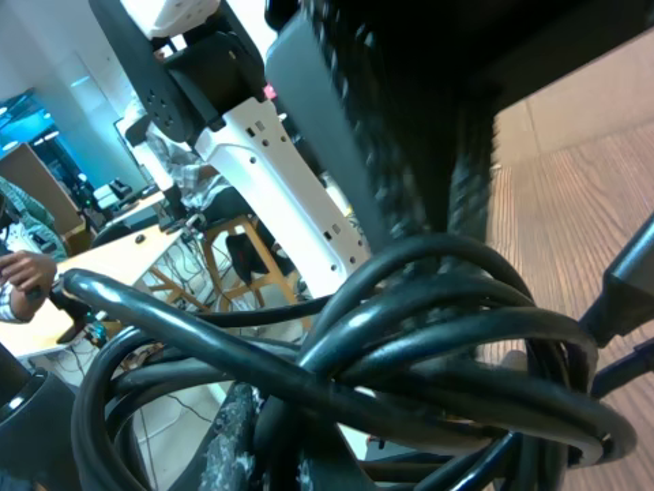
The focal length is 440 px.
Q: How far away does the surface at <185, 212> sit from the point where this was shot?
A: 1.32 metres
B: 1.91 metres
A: B
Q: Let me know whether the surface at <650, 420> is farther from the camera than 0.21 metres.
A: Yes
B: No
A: A
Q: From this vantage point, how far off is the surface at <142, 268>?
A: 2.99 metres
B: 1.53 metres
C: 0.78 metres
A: B
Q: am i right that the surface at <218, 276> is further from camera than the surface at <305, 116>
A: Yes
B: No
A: A
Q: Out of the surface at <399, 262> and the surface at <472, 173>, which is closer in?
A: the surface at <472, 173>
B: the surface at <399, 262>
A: B
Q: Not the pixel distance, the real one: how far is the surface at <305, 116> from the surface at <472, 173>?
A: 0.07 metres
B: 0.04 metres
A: B
